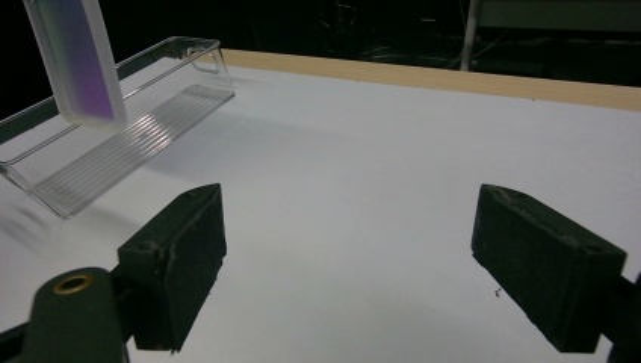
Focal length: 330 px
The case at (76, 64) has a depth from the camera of 10.1 inches.
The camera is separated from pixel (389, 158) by 12.2 inches.
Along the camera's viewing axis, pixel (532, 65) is 64.7 inches out.
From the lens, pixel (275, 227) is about 10.6 inches away.
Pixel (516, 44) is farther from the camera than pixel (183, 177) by 56.9 inches.
